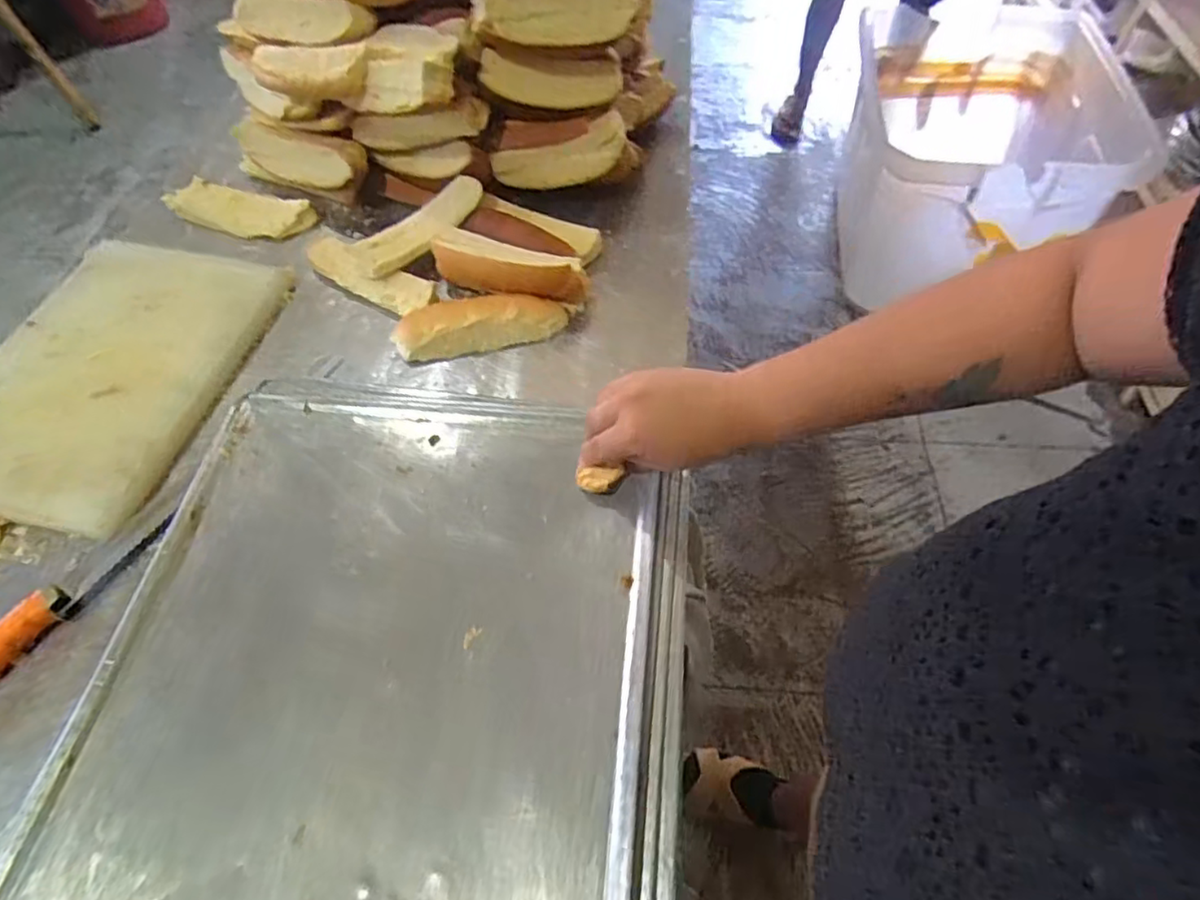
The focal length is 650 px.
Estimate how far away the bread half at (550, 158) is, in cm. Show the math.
Edge pixels: (490, 165), (627, 141)
Actual span ≈ 14.7 cm
Apparent span = √((627 − 490)² + (165 − 141)²) = 139 px
Distance = focal length × actual span / apparent span = 650 × 14.7 / 139 = 68.7 cm
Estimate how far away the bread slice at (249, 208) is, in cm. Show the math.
Edge pixels: (162, 196), (312, 227)
Actual span ≈ 16.5 cm
Apparent span = √((312 − 162)² + (227 − 196)²) = 153 px
Distance = focal length × actual span / apparent span = 650 × 16.5 / 153 = 70.1 cm
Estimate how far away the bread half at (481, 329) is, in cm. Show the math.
Edge pixels: (392, 341), (568, 309)
Actual span ≈ 16.8 cm
Apparent span = √((568 − 392)² + (341 − 309)²) = 179 px
Distance = focal length × actual span / apparent span = 650 × 16.8 / 179 = 61.0 cm
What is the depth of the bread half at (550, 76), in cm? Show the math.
Edge pixels: (477, 75), (623, 89)
Actual span ≈ 14.6 cm
Apparent span = √((623 − 477)² + (89 − 75)²) = 147 px
Distance = focal length × actual span / apparent span = 650 × 14.6 / 147 = 64.6 cm
